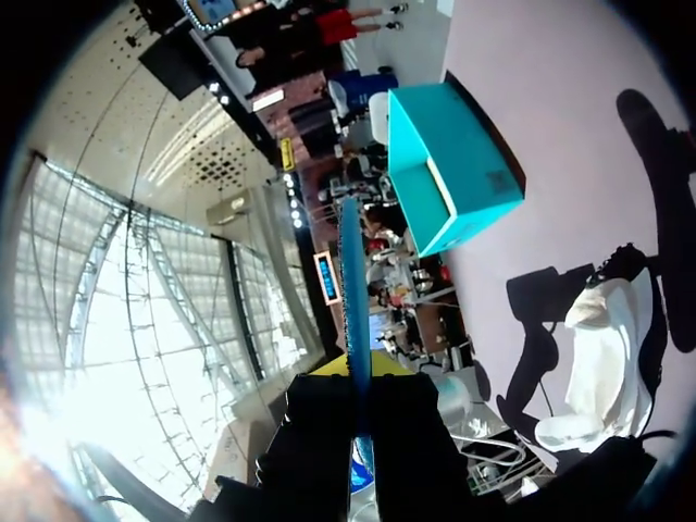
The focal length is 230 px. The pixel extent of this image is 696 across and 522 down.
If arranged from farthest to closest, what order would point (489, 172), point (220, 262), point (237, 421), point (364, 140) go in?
point (220, 262), point (237, 421), point (364, 140), point (489, 172)

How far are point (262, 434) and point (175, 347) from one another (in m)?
2.75

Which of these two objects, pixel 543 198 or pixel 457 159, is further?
pixel 457 159

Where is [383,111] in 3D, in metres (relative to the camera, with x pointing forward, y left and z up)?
(1.022, -0.107, 0.837)

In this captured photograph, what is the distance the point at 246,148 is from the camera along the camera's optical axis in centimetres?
495.6

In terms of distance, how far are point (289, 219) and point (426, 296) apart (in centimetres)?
554.2

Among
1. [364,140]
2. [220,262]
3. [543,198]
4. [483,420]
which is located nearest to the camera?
[543,198]

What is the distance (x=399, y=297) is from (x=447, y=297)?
65.6 cm

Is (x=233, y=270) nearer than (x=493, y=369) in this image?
No

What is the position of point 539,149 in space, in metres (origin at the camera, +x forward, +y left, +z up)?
(0.221, -0.252, 0.168)

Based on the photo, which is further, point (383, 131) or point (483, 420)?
point (383, 131)

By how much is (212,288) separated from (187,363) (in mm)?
2137

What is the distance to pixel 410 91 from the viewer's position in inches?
13.69

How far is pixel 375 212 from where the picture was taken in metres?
3.06

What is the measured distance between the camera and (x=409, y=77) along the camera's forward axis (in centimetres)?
180.7

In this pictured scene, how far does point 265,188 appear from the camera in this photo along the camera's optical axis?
19.743 ft

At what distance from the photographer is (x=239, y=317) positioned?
17.853 ft

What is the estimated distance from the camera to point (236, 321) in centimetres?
525.5

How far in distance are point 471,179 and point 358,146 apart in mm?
3654

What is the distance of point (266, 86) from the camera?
13.170 feet

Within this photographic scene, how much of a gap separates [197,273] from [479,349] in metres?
6.09

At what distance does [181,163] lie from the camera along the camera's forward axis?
410.5 cm

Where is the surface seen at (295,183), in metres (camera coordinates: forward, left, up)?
(6.328, 2.037, 2.521)
